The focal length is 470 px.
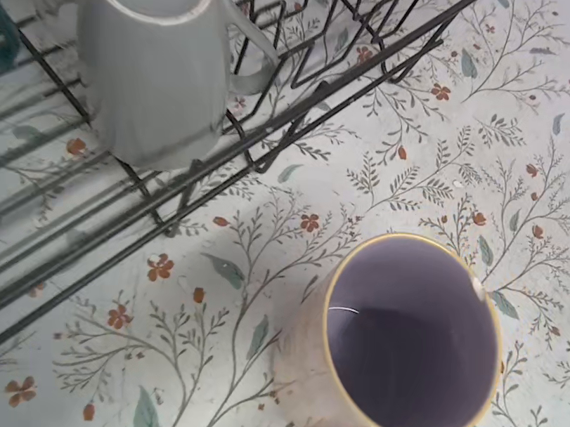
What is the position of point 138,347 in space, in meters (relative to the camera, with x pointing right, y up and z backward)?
(-0.082, -0.072, -0.283)

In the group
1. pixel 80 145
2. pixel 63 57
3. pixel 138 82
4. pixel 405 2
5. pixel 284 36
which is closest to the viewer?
pixel 138 82

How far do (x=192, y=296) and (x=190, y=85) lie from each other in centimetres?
12.0

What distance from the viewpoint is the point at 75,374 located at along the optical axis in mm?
272

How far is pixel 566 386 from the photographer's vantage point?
0.32 meters

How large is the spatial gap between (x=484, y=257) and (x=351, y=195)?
11.4cm

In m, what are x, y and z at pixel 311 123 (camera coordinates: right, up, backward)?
(0.022, 0.065, -0.365)

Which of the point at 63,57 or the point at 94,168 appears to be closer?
the point at 94,168

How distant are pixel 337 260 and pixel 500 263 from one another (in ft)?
0.44

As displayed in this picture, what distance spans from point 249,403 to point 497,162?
0.27m

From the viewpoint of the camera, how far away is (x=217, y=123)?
0.29m

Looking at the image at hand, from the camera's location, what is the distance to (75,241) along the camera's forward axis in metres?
0.30

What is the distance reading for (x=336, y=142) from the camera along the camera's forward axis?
0.36m

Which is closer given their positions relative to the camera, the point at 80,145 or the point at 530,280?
the point at 80,145

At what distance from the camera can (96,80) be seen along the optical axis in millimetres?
248

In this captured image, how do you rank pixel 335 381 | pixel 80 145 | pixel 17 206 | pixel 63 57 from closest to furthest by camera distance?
1. pixel 335 381
2. pixel 17 206
3. pixel 80 145
4. pixel 63 57

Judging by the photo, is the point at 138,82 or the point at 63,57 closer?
the point at 138,82

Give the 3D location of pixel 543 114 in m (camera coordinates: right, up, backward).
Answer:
(0.244, 0.088, -0.420)

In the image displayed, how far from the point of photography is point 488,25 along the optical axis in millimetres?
450

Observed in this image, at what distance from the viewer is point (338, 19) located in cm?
41.1

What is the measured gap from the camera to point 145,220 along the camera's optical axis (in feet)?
1.02

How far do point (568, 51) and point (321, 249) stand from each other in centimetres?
35.2

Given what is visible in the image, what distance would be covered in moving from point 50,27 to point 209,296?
0.597 ft
